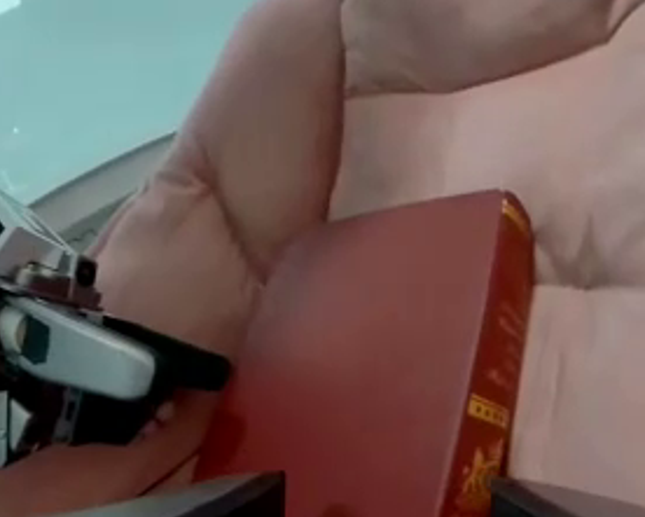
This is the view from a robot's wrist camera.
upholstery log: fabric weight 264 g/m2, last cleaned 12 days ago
What distance is point (487, 429) from the camera at? Measure in cm. Roughly is fine. Return JSON. Answer: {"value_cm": 12}
Compute the depth of point (526, 129) in camera coordinates. Measure in cm. Roughly is fine. Return JSON. Answer: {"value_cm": 18}
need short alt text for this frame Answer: Red book resting on pink padded upholstery
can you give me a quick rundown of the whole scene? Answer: A thick red book with gold decoration on its spine leans on pink, puffy upholstery. A black and silver mechanical device comes in from the left, and dark gripper tips show at the bottom edge. The upper left corner is a pale teal area.
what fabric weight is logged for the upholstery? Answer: 264 g/m2
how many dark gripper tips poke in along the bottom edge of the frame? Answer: Two
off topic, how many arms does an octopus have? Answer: Eight
What distance separates the book at (377, 377) from the camera? Measure in cm. Roughly is fine. Return JSON. Answer: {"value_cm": 15}
How far does point (538, 106) lie from the point of view of this shot? Measure in cm. Roughly is fine. Return JSON. Answer: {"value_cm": 18}
